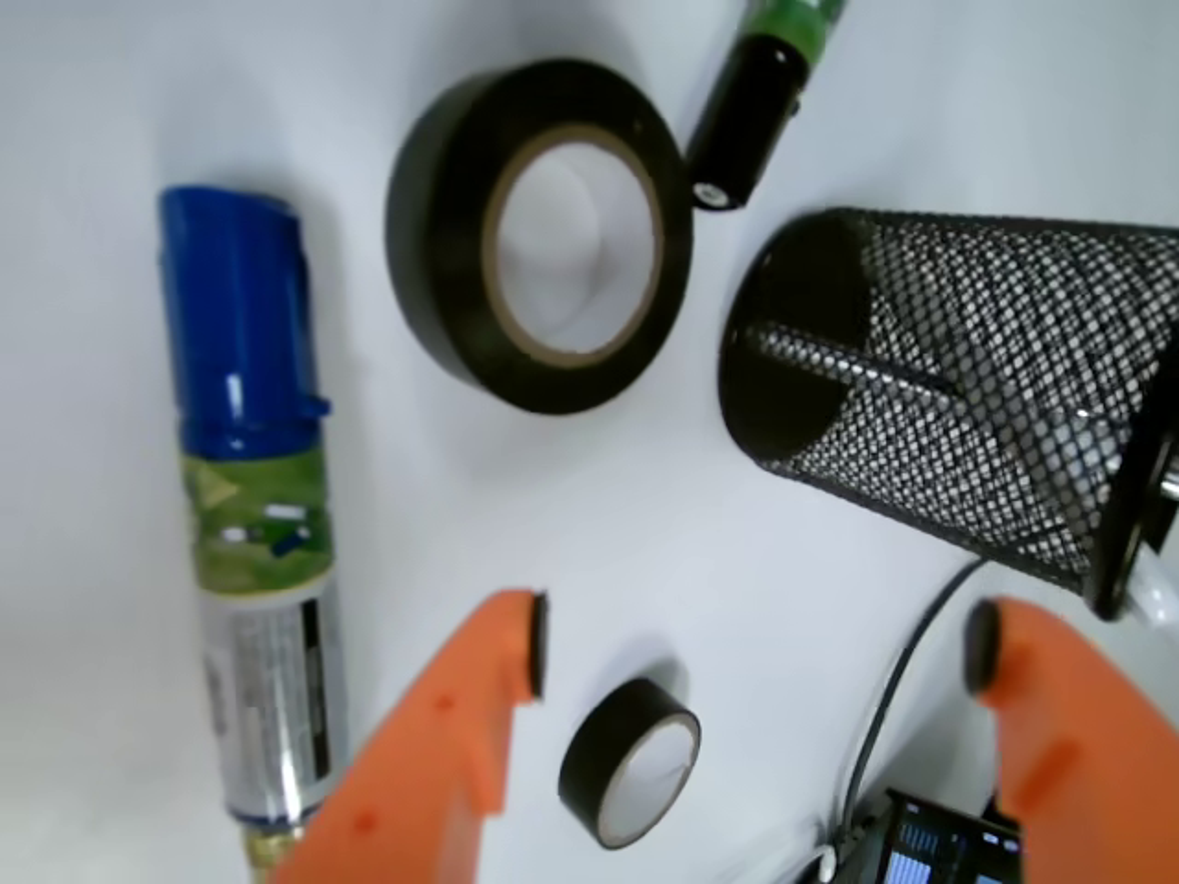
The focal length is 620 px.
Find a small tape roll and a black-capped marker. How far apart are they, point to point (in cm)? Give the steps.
Small tape roll: pixel (630, 763), depth ≈ 18.8 cm
Black-capped marker: pixel (747, 109), depth ≈ 13.9 cm
Difference in the image plane ≈ 17.0 cm
Depth difference = 18.8 - 13.9 = 4.9 cm
Distance = √(difference in the image plane² + depth difference²) = √(17.0² + 4.9²) = 17.7 cm
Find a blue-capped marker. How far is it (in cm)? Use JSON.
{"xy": [249, 535], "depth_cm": 9.1}
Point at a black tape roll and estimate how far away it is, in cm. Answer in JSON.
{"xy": [540, 229], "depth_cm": 12.7}
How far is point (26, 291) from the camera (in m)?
0.080
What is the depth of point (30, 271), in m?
0.080
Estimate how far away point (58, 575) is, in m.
0.092
